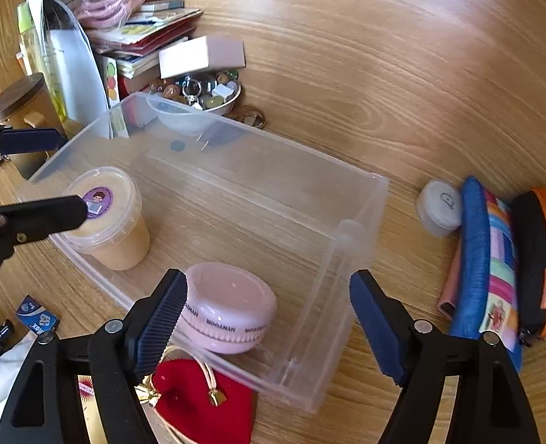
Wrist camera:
The spot at x=57, y=180 is how far from the camera? I need it in cm.

The camera is 17.1 cm from the spot at x=57, y=180.

How far away from the viewer does the spot at x=375, y=6 sit? I need it in cm.

About 16.3 cm from the camera.

I'd like to know which is nearer the camera: the spot at x=194, y=246 or the spot at x=322, y=94.

That's the spot at x=194, y=246.

Depth-wise, which is further back, the spot at x=86, y=294 or the spot at x=133, y=57?

That would be the spot at x=133, y=57.

